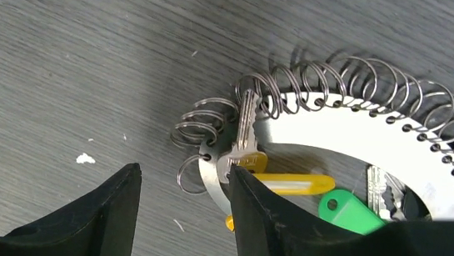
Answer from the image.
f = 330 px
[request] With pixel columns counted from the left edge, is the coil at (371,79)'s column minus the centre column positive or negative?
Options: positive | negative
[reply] positive
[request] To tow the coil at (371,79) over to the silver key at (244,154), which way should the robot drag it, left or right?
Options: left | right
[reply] left
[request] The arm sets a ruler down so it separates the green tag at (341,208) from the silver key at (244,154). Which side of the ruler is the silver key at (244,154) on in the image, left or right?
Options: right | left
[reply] left
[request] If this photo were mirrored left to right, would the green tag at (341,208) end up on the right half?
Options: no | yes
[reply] no
